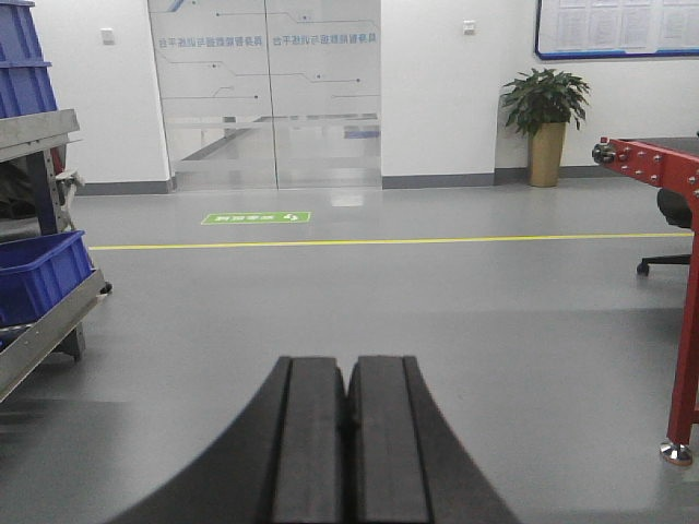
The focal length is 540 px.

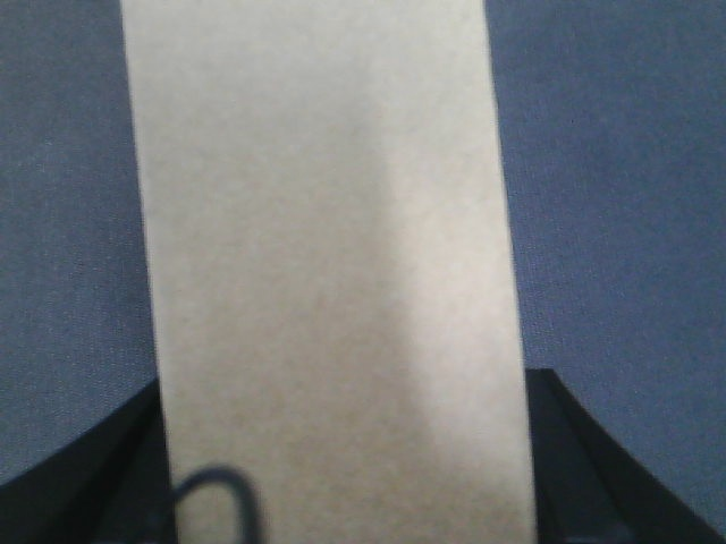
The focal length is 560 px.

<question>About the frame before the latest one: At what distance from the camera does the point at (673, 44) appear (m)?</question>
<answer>4.19</answer>
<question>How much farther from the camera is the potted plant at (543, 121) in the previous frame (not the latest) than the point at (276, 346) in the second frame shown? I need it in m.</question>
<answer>4.05</answer>
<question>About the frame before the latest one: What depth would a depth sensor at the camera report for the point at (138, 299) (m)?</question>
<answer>2.41</answer>
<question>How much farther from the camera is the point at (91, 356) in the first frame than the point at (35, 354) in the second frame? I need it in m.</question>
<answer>1.66</answer>
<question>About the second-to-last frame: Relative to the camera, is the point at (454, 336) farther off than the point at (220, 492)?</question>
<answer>yes</answer>
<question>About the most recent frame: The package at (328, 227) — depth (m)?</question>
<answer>0.08</answer>
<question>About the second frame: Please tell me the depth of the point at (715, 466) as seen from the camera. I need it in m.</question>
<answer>0.29</answer>
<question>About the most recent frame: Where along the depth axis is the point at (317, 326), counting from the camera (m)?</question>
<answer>0.07</answer>
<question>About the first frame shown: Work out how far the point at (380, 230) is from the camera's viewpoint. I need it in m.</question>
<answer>3.29</answer>
